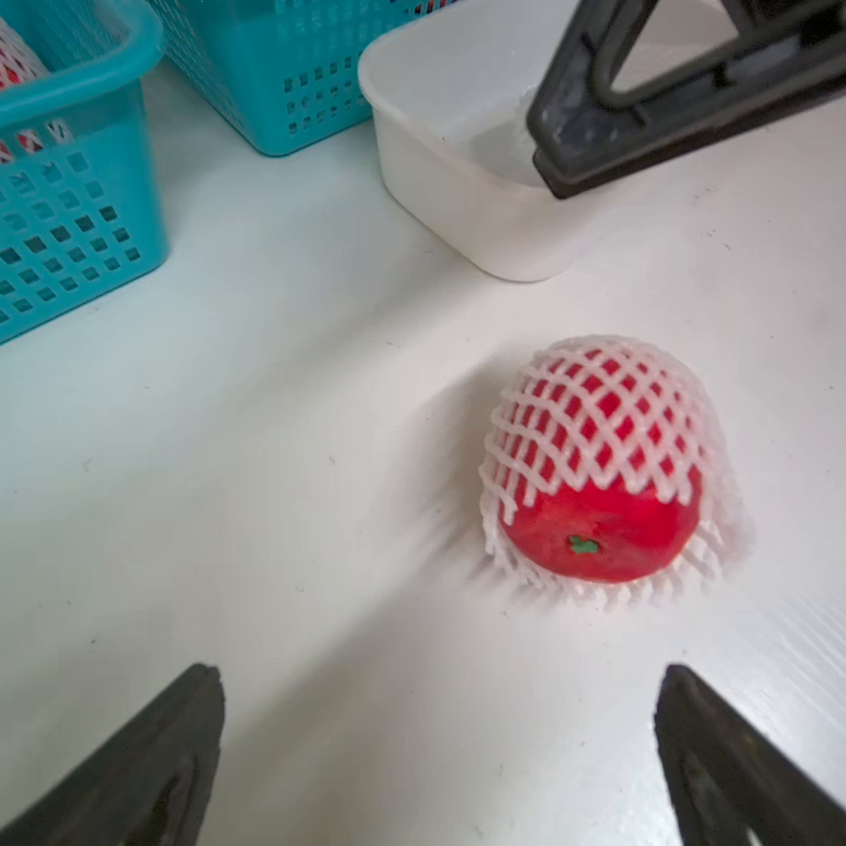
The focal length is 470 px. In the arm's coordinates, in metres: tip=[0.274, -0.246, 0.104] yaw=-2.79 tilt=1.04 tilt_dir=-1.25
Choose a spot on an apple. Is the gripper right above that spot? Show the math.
Apple: at (601, 536)
Spot straight below the gripper: (424, 713)
Error right in the image ≈ 0.052 m
Error up in the image ≈ 0.041 m
Image right, in the arm's axes = (cos(yaw), sin(yaw)) = (cos(-2.79), sin(-2.79)) = (-0.939, -0.344)
Image up, in the arm's axes = (-sin(yaw), cos(yaw)) = (0.344, -0.939)
Move = error right × image right + error up × image up = 0.052 × (-0.939, -0.344) + 0.041 × (0.344, -0.939) = (-0.035, -0.056) m
Target = tip + move = (0.274, -0.246) + (-0.035, -0.056) = (0.239, -0.302) m
Length of the move = √((-0.035)² + (-0.056)²) = 0.066 m
Lined up (within 0.02 m)? 0.066 ≥ 0.02, so no
